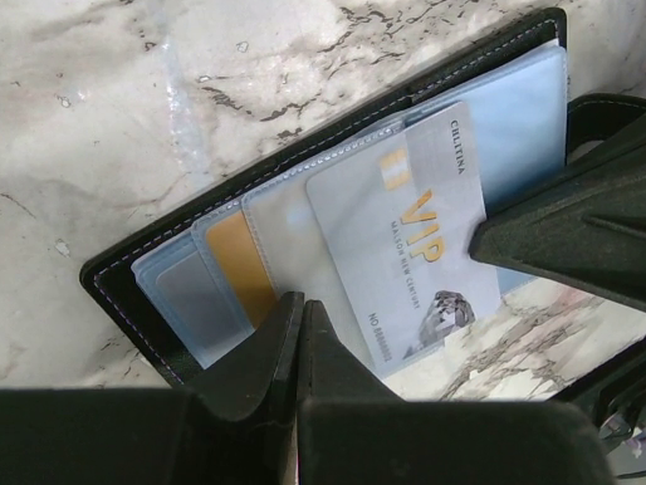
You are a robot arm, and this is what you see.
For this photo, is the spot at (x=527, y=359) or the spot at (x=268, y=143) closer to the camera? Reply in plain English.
The spot at (x=268, y=143) sits closer.

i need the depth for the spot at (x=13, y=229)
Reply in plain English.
Somewhere near 0.111 m.

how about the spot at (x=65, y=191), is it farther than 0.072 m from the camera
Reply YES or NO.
YES

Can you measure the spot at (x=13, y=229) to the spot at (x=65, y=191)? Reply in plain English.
Best guess: 0.014 m.

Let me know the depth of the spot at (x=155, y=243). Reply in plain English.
0.125 m, roughly.

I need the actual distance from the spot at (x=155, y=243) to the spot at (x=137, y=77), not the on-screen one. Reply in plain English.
About 0.041 m apart.

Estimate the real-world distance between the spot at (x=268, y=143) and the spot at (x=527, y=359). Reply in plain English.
Estimated: 0.208 m.

